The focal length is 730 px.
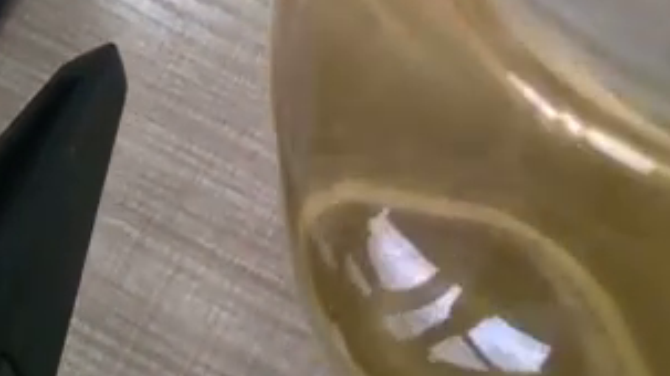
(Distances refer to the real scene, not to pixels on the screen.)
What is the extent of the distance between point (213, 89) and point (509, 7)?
0.085 m

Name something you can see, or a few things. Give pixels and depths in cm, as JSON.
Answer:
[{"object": "bottle", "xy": [527, 217], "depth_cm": 18.7}]

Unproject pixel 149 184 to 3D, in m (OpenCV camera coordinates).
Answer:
(-0.049, -0.001, 0.195)

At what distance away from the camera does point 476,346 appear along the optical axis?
0.186m

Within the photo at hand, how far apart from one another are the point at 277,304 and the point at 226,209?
2.8 centimetres

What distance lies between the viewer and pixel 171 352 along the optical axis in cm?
19.1

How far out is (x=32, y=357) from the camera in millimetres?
90

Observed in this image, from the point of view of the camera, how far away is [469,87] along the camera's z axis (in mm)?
192

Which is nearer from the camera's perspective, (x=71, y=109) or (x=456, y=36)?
(x=71, y=109)

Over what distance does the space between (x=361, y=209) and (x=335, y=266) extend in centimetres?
1.6

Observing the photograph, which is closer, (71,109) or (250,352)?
(71,109)

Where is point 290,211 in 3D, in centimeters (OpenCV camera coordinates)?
(-1.1, 0.6, 19.2)

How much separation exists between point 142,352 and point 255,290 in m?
0.032

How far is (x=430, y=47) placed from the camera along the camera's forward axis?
0.633 ft

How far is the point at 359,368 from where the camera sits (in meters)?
0.189

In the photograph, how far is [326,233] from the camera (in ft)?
0.620

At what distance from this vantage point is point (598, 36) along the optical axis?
0.644 feet
